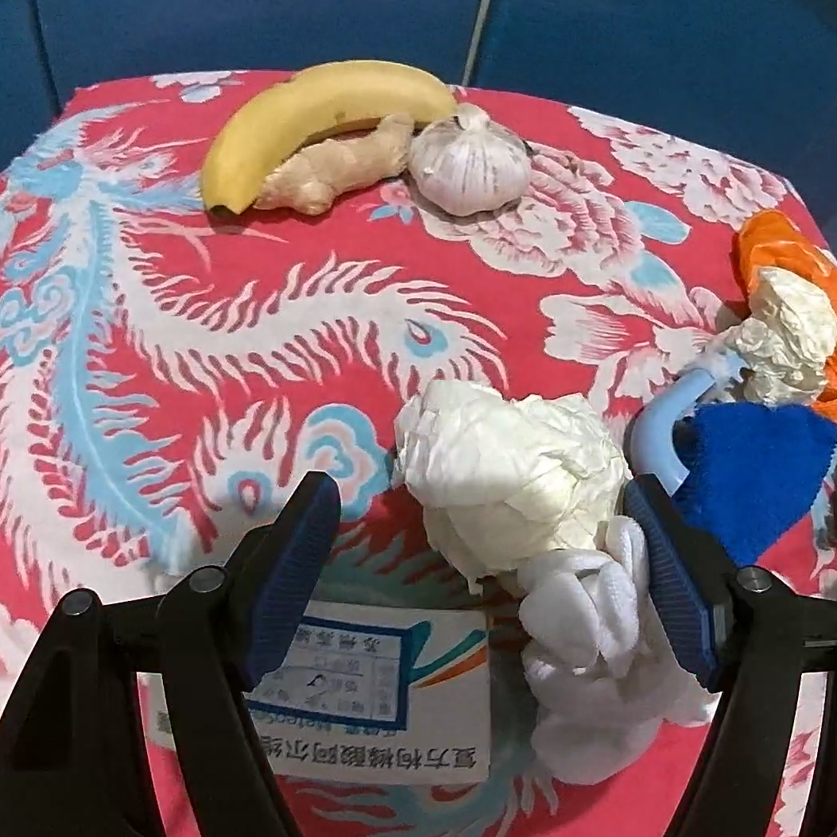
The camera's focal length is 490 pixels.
Looking at the white tissue at pixel (507, 483), how wide is it?
[A] 2.0 in
[B] 3.3 in
-> [A]
Of the blue cloth at pixel (755, 462) and the white tissue at pixel (507, 483), which has the smaller depth?
[A] the white tissue
[B] the blue cloth
-> [A]
Find the distance between the orange bag at pixel (768, 239) and the camera.
[A] 9.3 in
[B] 18.0 in
[C] 2.5 in
[D] 4.8 in
-> [A]
